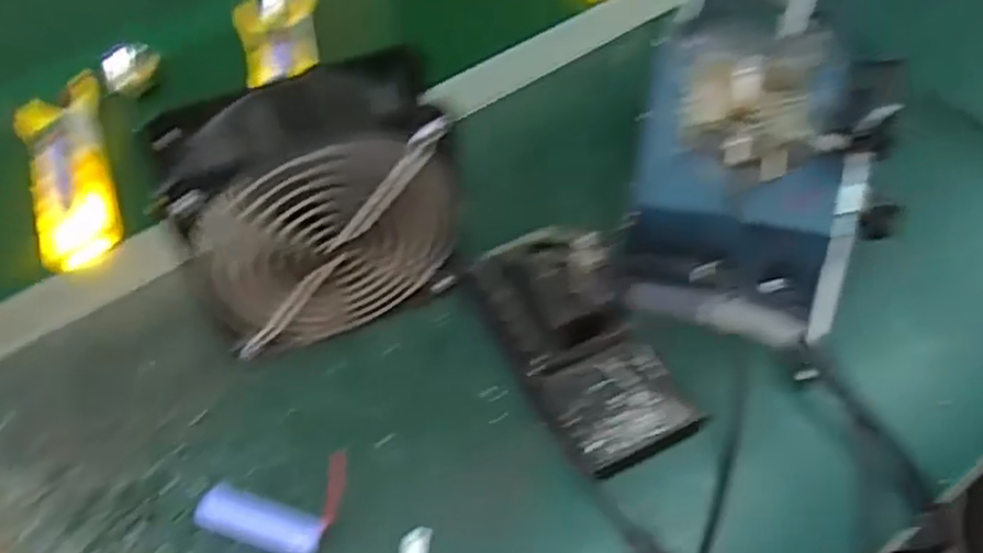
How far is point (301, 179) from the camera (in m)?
0.398
